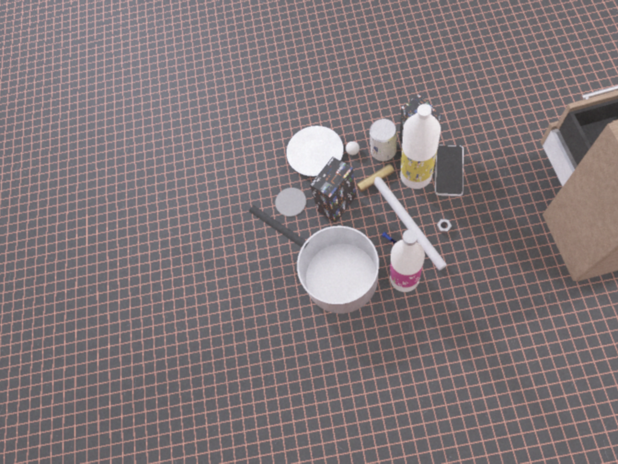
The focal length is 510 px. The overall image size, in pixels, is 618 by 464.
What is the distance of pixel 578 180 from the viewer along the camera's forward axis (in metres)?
1.103

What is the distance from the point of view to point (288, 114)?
5.129 ft

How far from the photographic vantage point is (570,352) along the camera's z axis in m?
1.201

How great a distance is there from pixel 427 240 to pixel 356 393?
0.429 m

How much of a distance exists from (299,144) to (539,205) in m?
0.694

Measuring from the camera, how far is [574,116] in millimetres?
1108

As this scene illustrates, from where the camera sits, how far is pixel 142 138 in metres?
1.603

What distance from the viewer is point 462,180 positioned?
1.395m

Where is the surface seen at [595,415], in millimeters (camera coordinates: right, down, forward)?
(657, 421, 1144)

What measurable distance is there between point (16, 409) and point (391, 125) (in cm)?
123.0

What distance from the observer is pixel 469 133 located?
145.5 cm

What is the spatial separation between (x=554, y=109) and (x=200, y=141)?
3.444ft

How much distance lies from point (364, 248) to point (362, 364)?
0.971ft

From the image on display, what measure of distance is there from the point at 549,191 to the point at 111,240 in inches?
48.57

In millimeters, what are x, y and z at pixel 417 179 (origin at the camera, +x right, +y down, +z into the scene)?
(293, -141, 1365)

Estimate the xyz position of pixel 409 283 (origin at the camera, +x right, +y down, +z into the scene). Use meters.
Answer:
(0.247, 0.125, 1.237)

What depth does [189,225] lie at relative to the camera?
57.79 inches

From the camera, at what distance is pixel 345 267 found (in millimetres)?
1353
